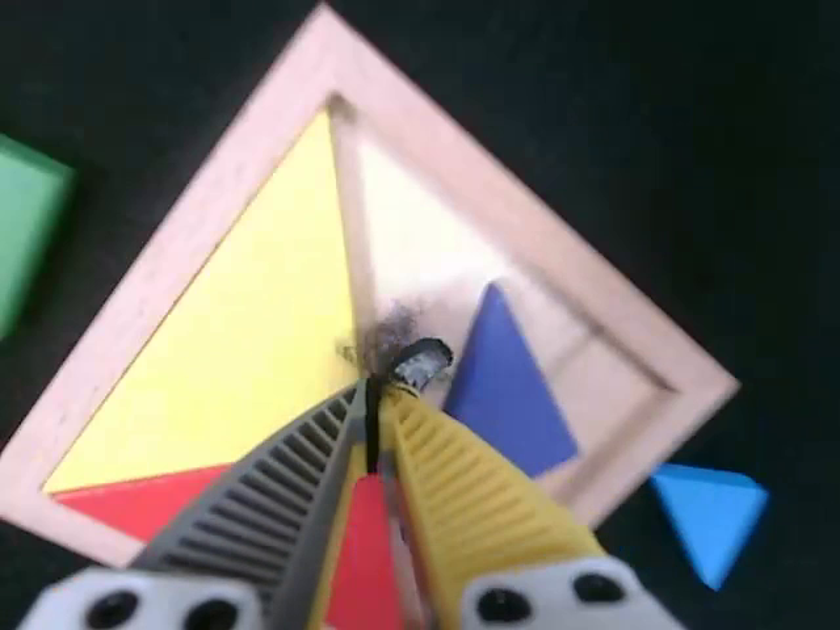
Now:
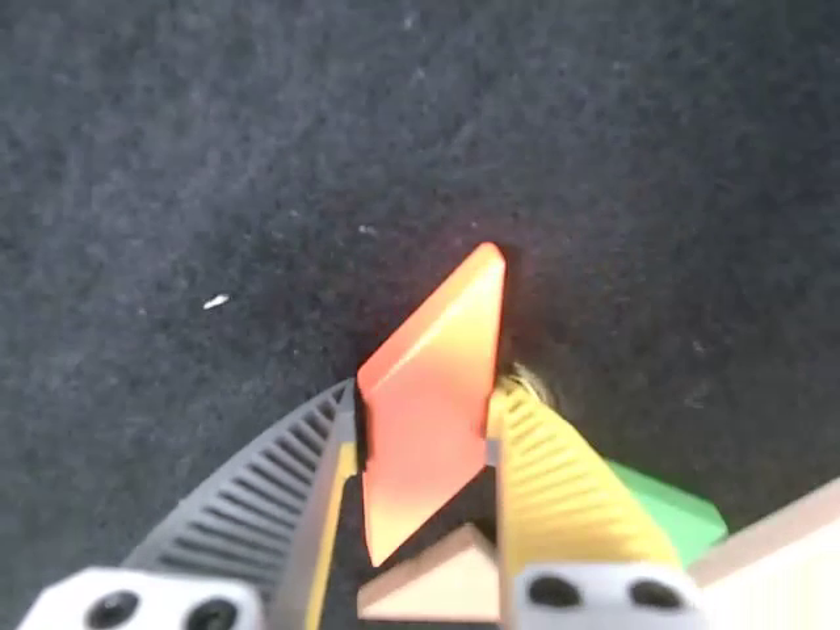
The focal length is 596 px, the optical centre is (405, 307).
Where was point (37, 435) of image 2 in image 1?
out of view
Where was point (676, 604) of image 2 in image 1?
on the gripper
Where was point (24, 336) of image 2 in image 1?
out of view
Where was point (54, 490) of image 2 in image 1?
out of view
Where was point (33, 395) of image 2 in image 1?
out of view
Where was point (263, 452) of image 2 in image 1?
on the gripper
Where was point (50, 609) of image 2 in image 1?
on the gripper
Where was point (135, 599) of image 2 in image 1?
on the gripper
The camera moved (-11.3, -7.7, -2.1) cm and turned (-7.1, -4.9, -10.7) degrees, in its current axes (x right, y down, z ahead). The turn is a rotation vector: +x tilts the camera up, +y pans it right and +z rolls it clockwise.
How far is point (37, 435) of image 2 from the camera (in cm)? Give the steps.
Match in image 1: out of view, so can't triangulate
Depth ≈ 12.6 cm
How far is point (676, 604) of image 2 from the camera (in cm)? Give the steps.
Match in image 1: it moves with the camera, so can't triangulate
Depth ≈ 7.3 cm
